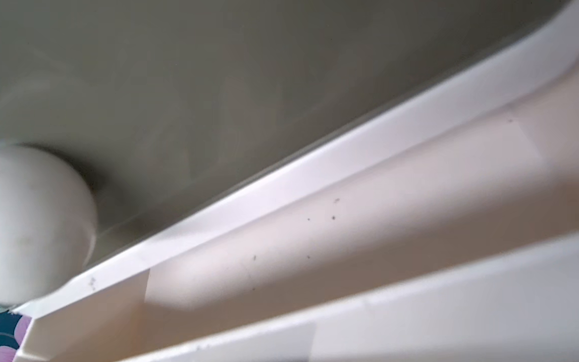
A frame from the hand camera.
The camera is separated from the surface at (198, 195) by 0.072 m.
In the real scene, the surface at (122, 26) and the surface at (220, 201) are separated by 0.038 m, point to point.
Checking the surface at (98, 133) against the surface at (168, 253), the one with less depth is the surface at (98, 133).
